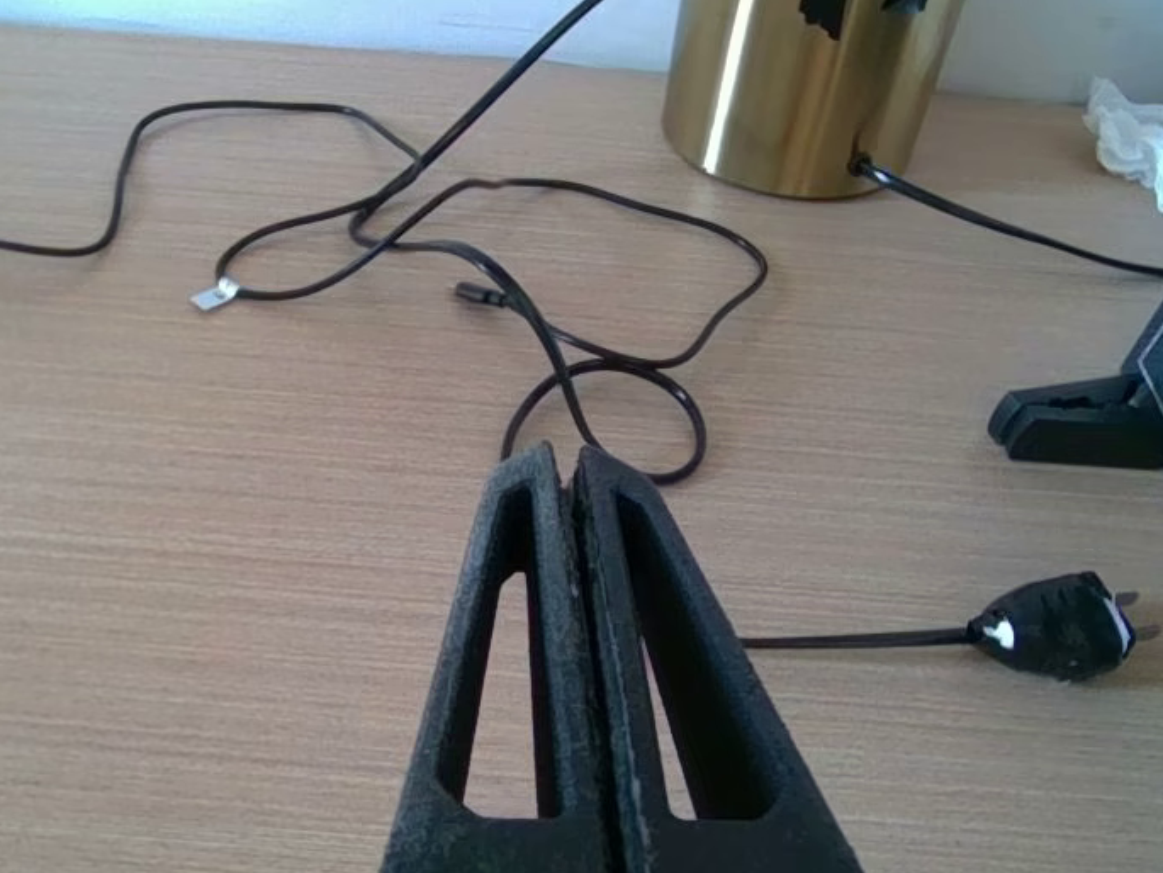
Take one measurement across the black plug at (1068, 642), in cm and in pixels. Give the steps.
True size ≈ 3.1 cm
Edge pixels: (1037, 581), (1086, 678)
Size in the image = sqrt((1086 - 1037)^2 + (678 - 581)^2) = 109 px
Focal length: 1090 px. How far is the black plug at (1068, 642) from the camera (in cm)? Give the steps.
Depth = focal length * true size / size in the image = 1090 * 3.1 / 109 = 31.0 cm
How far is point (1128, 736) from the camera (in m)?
0.32
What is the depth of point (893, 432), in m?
0.40
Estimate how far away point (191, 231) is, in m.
0.45
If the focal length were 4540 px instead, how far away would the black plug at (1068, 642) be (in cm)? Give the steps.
Depth = focal length * true size / size in the image = 4540 * 3.1 / 109 = 129.1 cm
